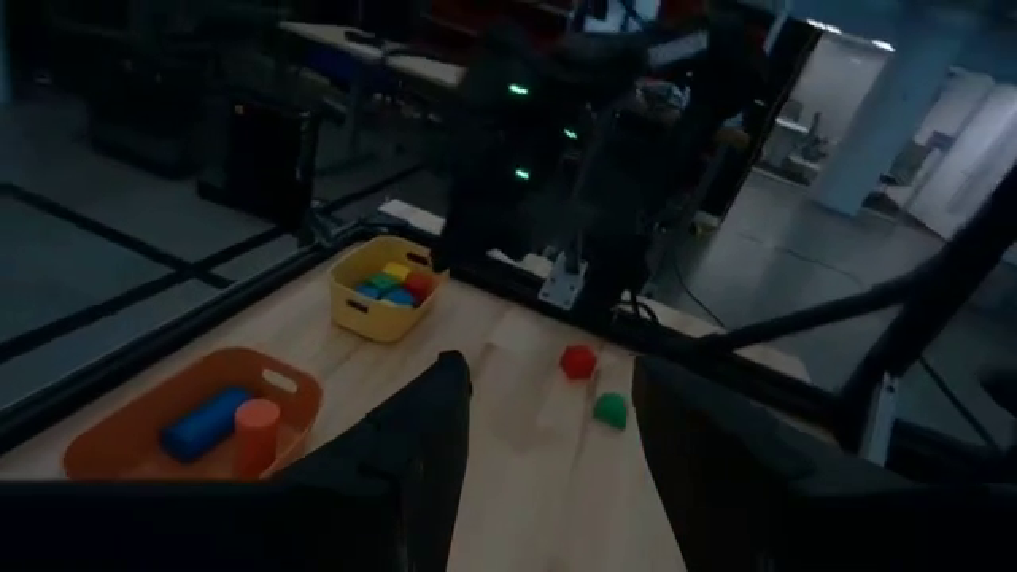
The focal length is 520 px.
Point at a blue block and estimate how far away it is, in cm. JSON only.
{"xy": [202, 429], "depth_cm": 38.7}
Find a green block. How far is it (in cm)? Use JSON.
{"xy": [609, 410], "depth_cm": 57.3}
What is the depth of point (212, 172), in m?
2.52
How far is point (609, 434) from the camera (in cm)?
55.9
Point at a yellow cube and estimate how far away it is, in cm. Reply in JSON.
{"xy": [398, 270], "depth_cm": 66.8}
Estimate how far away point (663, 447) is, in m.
0.09
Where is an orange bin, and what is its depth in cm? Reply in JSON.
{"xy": [115, 453], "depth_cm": 35.2}
